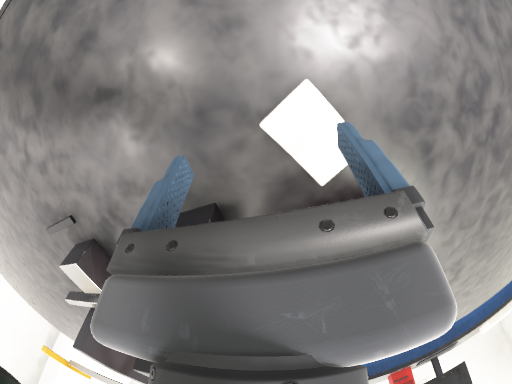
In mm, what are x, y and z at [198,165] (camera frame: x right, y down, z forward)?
(-58, -27, 210)

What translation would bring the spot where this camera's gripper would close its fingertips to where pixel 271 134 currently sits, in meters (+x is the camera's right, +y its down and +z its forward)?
(0.011, -0.021, 0.038)

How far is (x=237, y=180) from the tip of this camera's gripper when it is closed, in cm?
7.3

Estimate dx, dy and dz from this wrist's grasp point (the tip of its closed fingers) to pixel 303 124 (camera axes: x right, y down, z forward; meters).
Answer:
(0.039, -0.030, 0.032)

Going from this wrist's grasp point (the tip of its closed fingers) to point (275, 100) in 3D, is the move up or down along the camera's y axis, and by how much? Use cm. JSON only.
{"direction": "up", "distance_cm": 5.0}

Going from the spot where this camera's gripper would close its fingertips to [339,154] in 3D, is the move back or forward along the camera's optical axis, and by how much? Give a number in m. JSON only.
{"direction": "forward", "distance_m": 0.045}

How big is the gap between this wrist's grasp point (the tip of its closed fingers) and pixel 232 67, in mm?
81

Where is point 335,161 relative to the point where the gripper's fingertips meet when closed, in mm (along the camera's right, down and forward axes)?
(75, 1, 49)

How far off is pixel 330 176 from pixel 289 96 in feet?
0.291

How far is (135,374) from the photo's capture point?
27.3 centimetres

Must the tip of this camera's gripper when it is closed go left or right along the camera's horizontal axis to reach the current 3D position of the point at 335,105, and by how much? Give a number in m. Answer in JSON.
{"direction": "right", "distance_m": 0.070}

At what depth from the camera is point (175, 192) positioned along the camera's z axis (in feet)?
0.430

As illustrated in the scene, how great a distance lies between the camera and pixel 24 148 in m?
0.192

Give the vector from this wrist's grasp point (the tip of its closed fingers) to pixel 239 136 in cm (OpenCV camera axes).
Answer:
(-1.8, -2.1, 4.5)

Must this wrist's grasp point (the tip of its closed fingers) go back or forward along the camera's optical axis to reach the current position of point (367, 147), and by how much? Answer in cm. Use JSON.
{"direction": "back", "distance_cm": 4.7}

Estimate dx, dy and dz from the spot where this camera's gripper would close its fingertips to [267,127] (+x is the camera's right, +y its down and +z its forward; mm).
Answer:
(7, -27, 35)

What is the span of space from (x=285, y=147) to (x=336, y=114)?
5.7cm

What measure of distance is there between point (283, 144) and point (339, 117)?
0.058 m

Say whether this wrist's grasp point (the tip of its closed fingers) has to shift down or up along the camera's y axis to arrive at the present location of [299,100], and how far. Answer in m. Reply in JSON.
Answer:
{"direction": "up", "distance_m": 0.049}

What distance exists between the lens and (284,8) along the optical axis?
5.25 inches
